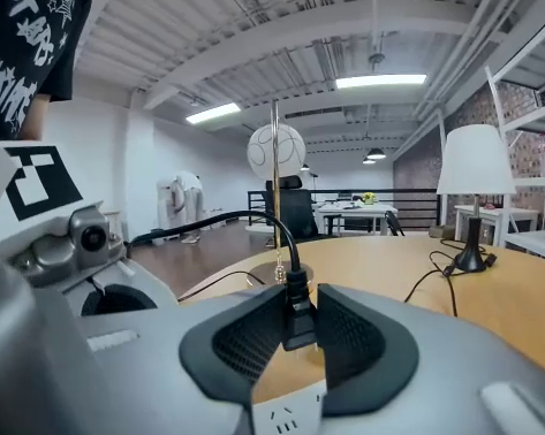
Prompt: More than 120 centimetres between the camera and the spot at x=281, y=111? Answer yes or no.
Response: Yes

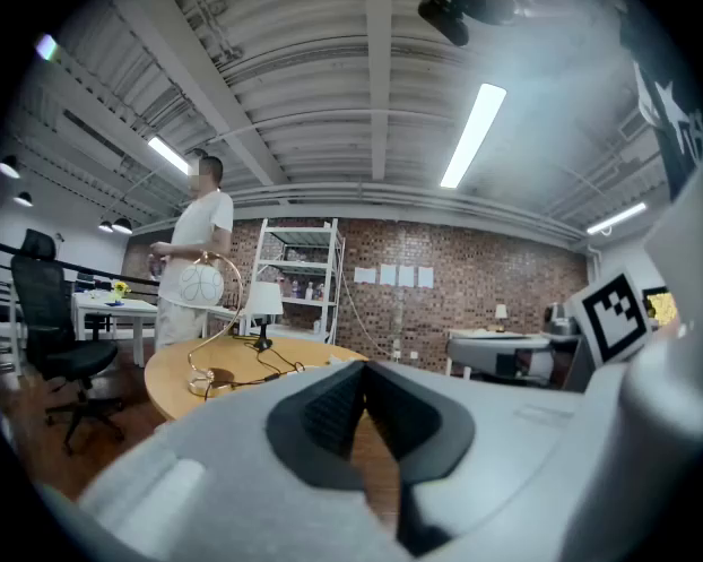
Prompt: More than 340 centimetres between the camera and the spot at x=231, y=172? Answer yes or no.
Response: No

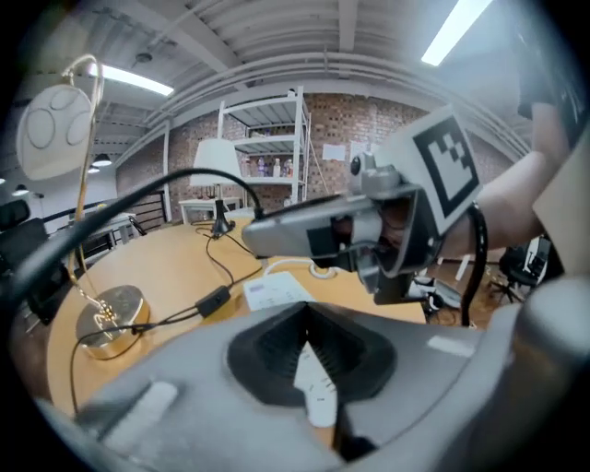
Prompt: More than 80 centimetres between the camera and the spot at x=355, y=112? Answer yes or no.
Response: Yes

